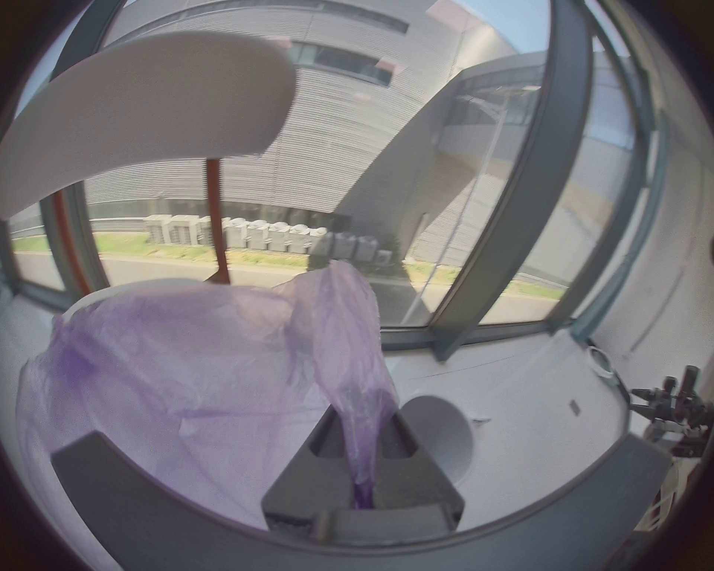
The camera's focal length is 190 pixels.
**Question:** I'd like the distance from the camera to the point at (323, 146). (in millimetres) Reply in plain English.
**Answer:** 395 millimeters, roughly.

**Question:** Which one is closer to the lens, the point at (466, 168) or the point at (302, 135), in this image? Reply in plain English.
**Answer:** It looks like the point at (302, 135) is nearer.

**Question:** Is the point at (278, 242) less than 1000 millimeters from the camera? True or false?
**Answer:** true

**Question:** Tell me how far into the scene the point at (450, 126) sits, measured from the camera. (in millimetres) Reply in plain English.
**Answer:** 395 millimeters from the camera.

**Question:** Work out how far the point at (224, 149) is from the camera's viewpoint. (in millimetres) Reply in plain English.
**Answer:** The depth is 162 millimeters.

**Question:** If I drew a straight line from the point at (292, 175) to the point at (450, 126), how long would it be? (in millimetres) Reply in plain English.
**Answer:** Just about 439 millimeters.

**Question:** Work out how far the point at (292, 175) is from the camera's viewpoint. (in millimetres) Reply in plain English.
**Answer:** I'd say 424 millimeters.

